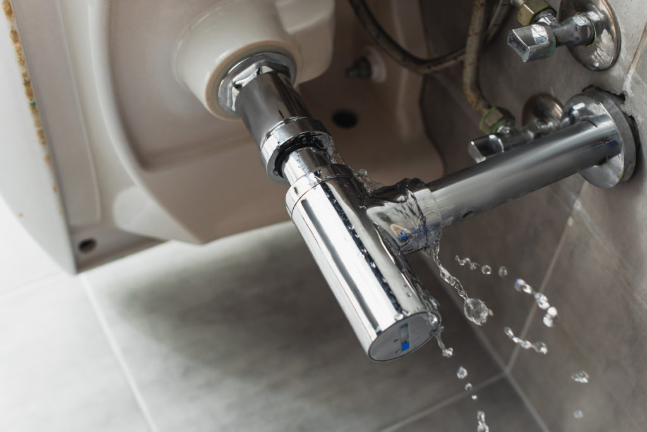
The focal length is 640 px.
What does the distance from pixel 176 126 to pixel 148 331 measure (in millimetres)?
354

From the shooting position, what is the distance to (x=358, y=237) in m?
0.40

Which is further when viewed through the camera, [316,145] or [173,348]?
[173,348]

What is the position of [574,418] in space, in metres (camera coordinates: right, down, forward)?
(0.27, 0.22, 0.69)

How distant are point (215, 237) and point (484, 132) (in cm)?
30

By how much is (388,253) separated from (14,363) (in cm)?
61

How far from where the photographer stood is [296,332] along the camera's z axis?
0.83 metres

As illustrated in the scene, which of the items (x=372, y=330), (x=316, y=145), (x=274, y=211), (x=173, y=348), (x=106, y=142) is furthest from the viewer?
(x=173, y=348)

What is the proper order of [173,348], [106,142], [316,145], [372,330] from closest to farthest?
[372,330] < [316,145] < [106,142] < [173,348]

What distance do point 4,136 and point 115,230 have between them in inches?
7.2

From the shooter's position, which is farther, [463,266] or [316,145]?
[463,266]

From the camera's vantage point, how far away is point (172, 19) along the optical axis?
1.61 feet

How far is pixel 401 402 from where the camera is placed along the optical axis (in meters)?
0.78

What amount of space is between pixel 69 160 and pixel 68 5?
0.16 m

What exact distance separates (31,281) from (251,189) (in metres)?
0.41

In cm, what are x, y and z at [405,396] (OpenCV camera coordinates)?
(10, 22, 78)

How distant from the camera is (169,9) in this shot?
483 mm

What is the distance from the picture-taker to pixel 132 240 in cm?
73

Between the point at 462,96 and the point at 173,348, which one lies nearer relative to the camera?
the point at 462,96

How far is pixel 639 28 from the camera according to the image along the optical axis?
412 mm

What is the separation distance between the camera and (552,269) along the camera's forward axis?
2.07ft

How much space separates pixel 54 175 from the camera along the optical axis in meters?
0.59

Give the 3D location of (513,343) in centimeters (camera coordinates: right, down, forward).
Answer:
(23, 15, 76)
